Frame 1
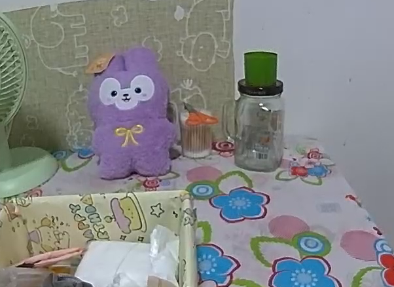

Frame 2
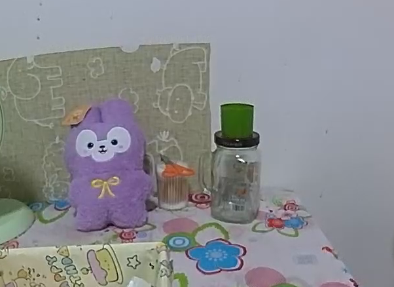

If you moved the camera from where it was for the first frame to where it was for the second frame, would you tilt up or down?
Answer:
Up.
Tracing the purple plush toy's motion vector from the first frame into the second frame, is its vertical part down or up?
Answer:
Down.
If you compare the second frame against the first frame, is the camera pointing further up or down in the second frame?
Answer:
Up.
